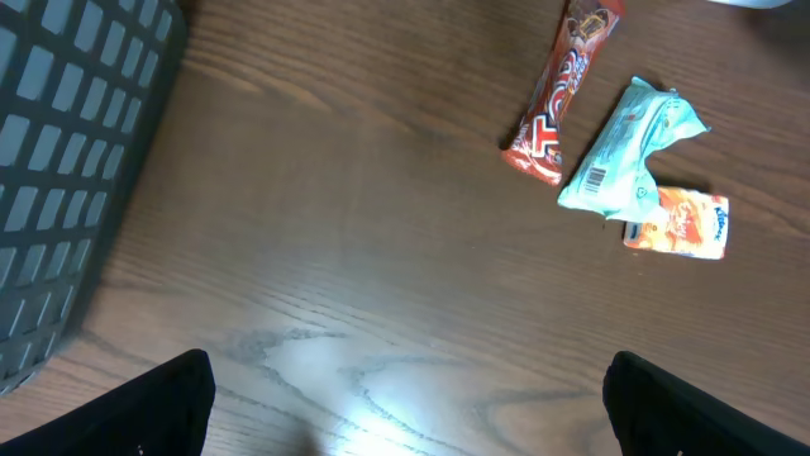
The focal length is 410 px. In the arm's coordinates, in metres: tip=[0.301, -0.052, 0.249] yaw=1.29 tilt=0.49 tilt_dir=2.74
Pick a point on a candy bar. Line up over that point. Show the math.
Candy bar: at (566, 76)
Where the gripper would land: (388, 275)
Gap right in the picture ~ 0.144 m
Gap up in the picture ~ 0.166 m
Picture right, in the arm's axes = (cos(yaw), sin(yaw)) = (cos(1.29), sin(1.29)) = (0.277, 0.961)
Picture up, in the arm's axes = (-sin(yaw), cos(yaw)) = (-0.961, 0.277)
Move = gap right * picture right + gap up * picture up = 0.144 * (0.277, 0.961) + 0.166 * (-0.961, 0.277) = (-0.120, 0.184) m
New position = tip + move = (0.301, -0.052) + (-0.120, 0.184) = (0.181, 0.132) m
Length of the move = sqrt((-0.120)**2 + 0.184**2) = 0.220 m
Lined up to begin with (within 0.02 m)? 0.220 >= 0.02, so no
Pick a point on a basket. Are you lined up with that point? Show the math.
Basket: at (63, 165)
Where the gripper would land: (388, 275)
Gap right in the picture ~ -0.199 m
Gap up in the picture ~ 0.075 m
Picture right, in the arm's axes = (cos(yaw), sin(yaw)) = (cos(1.29), sin(1.29)) = (0.277, 0.961)
Picture up, in the arm's axes = (-sin(yaw), cos(yaw)) = (-0.961, 0.277)
Move = gap right * picture right + gap up * picture up = -0.199 * (0.277, 0.961) + 0.075 * (-0.961, 0.277) = (-0.127, -0.170) m
New position = tip + move = (0.301, -0.052) + (-0.127, -0.170) = (0.174, -0.222) m
Length of the move = sqrt((-0.127)**2 + (-0.170)**2) = 0.212 m
Lined up (within 0.02 m)? 0.212 >= 0.02, so no
